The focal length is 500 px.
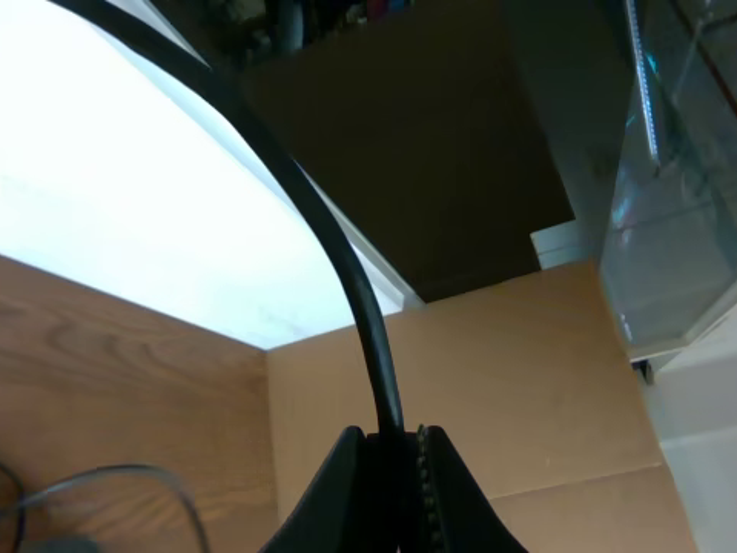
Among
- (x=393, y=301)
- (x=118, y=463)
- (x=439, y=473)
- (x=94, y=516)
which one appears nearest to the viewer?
(x=439, y=473)

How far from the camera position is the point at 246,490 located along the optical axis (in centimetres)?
98.7

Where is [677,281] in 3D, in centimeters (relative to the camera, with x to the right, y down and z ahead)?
(138.1, 2.4, 214.2)

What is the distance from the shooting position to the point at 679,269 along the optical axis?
2.122 m

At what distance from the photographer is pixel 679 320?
2.108m

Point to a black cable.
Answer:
[346, 263]

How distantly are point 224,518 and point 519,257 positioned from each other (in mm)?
757

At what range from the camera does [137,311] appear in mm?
852

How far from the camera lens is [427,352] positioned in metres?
1.050

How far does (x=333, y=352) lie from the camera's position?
3.725 feet

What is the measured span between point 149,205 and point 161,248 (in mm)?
109

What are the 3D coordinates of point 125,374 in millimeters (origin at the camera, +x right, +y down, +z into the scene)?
(-376, 151, 790)

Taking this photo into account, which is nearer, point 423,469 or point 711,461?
point 423,469

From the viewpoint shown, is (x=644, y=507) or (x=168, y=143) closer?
(x=168, y=143)

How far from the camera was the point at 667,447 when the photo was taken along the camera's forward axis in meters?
2.757

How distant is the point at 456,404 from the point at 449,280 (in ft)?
0.842

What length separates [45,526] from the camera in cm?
61.0

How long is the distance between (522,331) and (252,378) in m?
0.593
